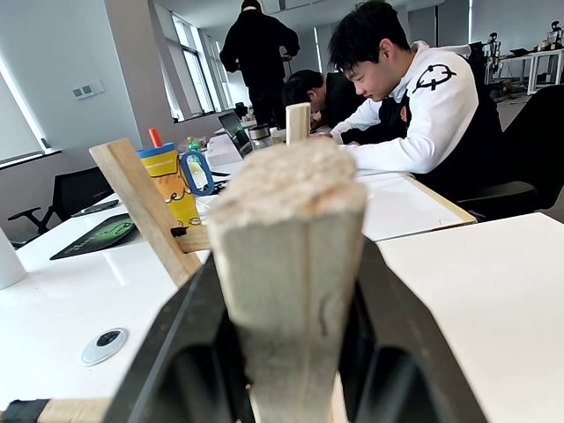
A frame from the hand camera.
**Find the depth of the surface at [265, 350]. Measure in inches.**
Estimated at 2.6 inches.

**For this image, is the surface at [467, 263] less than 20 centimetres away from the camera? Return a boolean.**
false

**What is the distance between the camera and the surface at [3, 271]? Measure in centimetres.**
I'd say 57.8 centimetres.

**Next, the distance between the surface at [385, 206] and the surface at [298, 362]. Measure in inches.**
I'd say 20.2 inches.

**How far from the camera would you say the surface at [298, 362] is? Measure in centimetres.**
Looks like 6.7 centimetres.

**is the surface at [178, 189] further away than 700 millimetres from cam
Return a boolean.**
false

